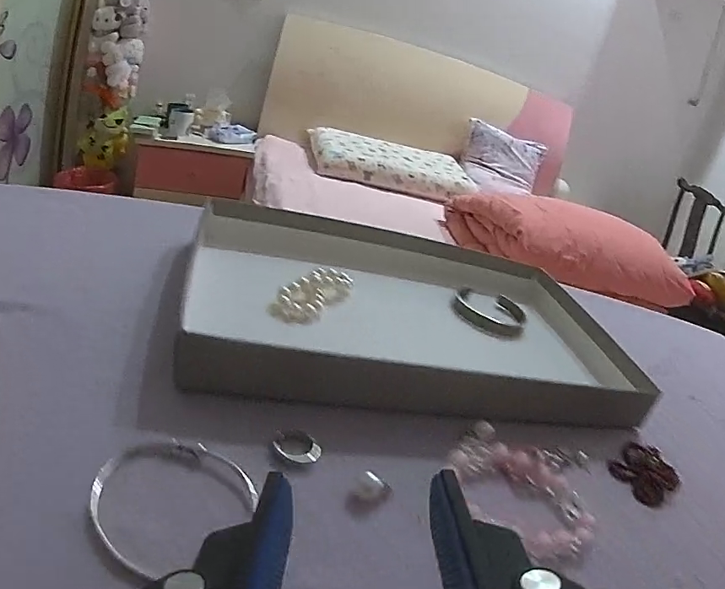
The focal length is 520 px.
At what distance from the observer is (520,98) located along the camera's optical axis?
230.2cm

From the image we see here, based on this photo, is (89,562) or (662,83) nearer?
(89,562)

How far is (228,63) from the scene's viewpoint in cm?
203.4

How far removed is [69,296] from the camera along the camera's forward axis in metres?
0.293

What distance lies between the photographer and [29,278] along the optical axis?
298 mm

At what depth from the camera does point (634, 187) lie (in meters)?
2.718

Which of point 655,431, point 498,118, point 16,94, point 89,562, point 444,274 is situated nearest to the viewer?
point 89,562

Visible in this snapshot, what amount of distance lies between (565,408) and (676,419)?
0.155 metres

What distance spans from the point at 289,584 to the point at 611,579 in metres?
0.158

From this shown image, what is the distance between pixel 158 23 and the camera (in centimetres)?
187.3

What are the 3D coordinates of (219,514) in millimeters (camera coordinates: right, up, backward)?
(-58, -87, -188)

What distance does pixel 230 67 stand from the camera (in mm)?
2045

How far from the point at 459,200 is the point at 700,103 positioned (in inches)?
84.45

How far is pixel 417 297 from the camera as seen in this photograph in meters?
0.431

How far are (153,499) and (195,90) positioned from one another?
2.204 m

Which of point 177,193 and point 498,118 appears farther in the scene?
point 498,118

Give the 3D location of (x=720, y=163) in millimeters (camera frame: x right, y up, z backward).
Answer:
(2195, 891, -2591)

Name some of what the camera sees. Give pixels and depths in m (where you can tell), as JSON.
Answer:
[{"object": "grey tray", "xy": [407, 387], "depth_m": 0.276}, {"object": "thin silver bangle", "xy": [166, 509]}, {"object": "pearl bracelet", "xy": [311, 296]}, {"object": "pearl ring", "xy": [369, 488]}, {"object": "silver ring", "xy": [294, 446]}, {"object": "silver cuff", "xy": [489, 311], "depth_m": 0.446}]
